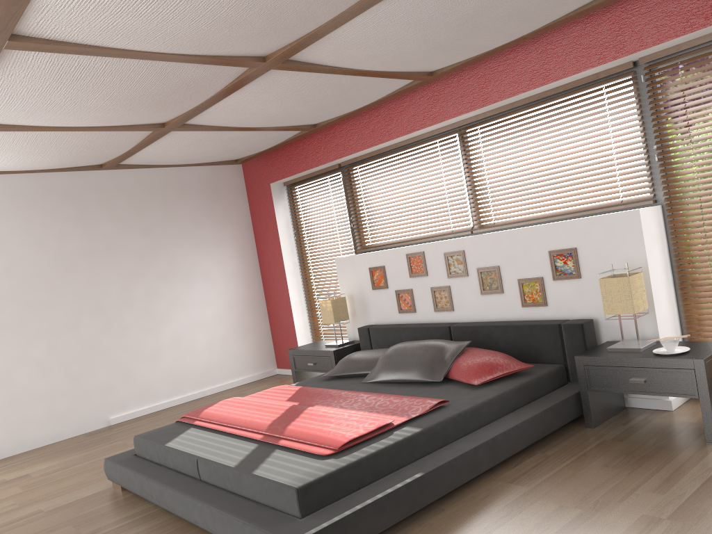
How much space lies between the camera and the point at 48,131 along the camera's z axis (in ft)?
13.4

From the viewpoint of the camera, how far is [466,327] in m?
4.48

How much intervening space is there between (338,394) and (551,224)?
1.78 m

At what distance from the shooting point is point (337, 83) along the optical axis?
4098 millimetres

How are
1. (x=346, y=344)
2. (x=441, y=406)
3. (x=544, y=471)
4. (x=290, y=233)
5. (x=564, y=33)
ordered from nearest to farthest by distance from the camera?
(x=544, y=471) → (x=441, y=406) → (x=564, y=33) → (x=346, y=344) → (x=290, y=233)

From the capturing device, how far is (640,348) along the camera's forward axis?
3405 millimetres

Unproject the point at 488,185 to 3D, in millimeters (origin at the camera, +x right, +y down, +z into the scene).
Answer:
(1029, -629, 4791)

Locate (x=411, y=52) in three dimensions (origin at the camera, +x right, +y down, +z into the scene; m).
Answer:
(0.33, -1.25, 3.60)

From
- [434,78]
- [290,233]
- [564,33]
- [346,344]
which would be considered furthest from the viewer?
[290,233]

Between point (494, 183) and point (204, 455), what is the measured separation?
2894mm

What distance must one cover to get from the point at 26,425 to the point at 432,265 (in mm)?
3781

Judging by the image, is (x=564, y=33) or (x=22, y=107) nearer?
(x=22, y=107)

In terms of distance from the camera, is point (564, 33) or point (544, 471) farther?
point (564, 33)

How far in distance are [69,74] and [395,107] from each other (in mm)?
2683

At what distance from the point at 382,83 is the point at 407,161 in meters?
1.09

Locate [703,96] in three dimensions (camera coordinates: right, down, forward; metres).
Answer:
(2.01, -0.99, 3.58)

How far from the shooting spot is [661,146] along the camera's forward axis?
3.74 meters

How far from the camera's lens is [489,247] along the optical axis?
445cm

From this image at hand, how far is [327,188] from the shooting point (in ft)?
20.3

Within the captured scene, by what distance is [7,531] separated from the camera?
3489 millimetres

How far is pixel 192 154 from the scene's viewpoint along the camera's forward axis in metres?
5.45

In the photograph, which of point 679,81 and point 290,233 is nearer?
point 679,81

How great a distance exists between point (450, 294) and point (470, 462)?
1955 mm
